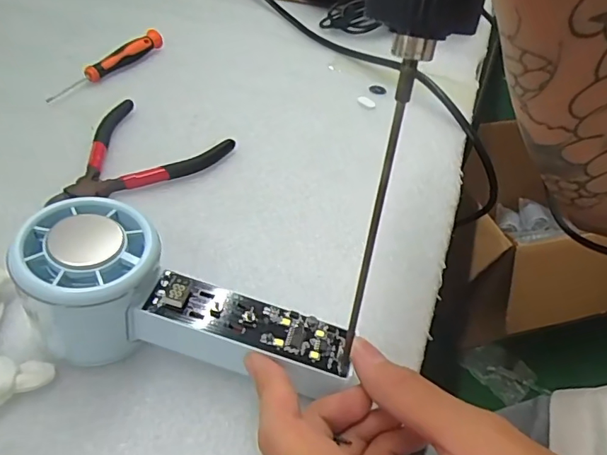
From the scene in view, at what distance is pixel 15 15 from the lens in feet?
1.61

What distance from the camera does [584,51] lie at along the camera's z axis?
205 mm

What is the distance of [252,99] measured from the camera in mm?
411

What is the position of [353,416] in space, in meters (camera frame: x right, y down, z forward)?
(0.020, 0.077, 0.200)

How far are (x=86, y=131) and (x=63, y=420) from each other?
9.10 inches

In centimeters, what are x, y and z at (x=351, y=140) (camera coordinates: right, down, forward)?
(3.7, -6.7, 37.7)

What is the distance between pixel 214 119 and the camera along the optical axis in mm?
386

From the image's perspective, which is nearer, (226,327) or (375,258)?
(226,327)

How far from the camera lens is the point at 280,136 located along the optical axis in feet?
1.24

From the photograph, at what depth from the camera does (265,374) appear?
193 millimetres

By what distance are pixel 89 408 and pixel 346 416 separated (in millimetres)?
112

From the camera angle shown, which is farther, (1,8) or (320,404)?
(1,8)

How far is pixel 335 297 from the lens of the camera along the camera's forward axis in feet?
0.89

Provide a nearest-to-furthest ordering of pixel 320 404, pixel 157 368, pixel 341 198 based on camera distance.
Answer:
pixel 320 404, pixel 157 368, pixel 341 198

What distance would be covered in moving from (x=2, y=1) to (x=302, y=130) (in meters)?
0.36

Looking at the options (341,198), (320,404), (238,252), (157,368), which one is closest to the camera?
(320,404)

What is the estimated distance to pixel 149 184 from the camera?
320mm

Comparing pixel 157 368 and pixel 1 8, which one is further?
pixel 1 8

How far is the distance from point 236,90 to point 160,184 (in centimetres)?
13.7

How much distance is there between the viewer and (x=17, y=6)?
501 mm

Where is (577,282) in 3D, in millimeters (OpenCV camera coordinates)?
(519, 104, 928)

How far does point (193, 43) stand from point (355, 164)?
0.23m

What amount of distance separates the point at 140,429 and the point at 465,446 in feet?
0.44
